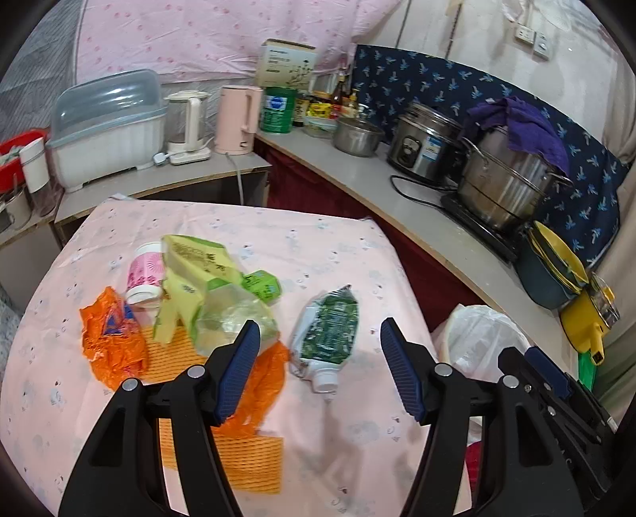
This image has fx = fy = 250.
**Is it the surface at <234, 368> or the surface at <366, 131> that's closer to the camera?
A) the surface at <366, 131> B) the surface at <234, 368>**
B) the surface at <234, 368>

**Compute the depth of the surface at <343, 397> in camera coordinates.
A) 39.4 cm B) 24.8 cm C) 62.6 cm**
B) 24.8 cm

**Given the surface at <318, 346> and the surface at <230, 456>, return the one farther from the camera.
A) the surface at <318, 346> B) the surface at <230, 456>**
A) the surface at <318, 346>

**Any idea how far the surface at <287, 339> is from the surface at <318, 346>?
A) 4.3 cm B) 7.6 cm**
A) 4.3 cm

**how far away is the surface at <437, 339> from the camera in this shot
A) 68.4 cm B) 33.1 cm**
B) 33.1 cm

